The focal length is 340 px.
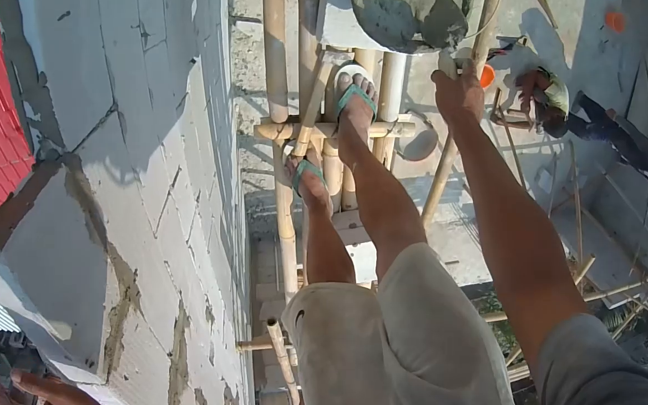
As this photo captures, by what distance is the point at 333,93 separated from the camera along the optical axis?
33.59 inches

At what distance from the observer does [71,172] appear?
389mm

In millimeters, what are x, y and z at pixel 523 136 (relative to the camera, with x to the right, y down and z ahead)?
(1887, -664, 2821)

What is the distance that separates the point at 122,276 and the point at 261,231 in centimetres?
248.0

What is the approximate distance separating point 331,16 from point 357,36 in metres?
0.076

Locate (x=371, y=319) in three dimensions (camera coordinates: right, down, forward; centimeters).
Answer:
(8.7, 21.1, 59.2)

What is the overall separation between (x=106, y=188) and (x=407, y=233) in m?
0.540

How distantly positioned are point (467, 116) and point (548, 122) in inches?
99.73

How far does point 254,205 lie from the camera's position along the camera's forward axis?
2821 mm

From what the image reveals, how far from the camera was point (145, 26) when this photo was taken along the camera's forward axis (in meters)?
0.638

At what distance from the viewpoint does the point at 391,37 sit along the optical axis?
57.1 centimetres

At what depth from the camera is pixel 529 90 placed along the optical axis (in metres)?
2.238

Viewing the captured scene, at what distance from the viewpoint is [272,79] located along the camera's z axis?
2.721 ft

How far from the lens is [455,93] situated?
46.8 centimetres

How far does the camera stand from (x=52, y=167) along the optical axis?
35.4 cm

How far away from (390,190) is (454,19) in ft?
1.192

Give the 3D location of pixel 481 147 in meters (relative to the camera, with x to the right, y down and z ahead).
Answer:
(0.209, -0.077, 0.418)
